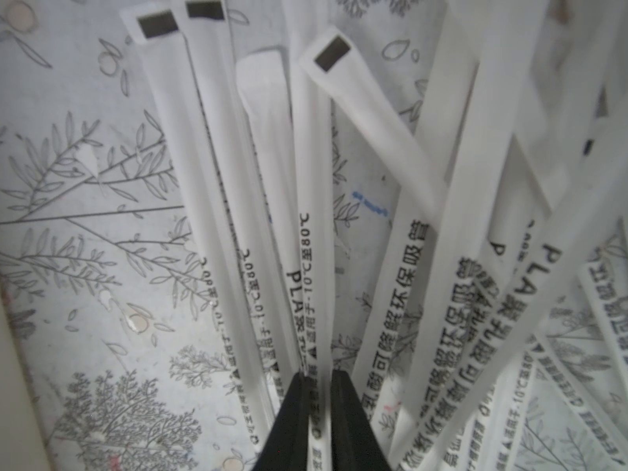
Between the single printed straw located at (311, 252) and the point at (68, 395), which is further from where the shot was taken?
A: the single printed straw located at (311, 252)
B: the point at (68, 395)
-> B: the point at (68, 395)
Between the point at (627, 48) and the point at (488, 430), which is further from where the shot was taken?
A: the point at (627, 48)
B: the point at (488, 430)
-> B: the point at (488, 430)
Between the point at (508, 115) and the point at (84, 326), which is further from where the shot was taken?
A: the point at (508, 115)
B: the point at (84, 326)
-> B: the point at (84, 326)
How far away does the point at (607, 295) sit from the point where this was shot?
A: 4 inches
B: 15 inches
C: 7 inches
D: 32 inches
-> A: 4 inches
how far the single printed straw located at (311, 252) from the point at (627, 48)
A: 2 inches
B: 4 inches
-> B: 4 inches
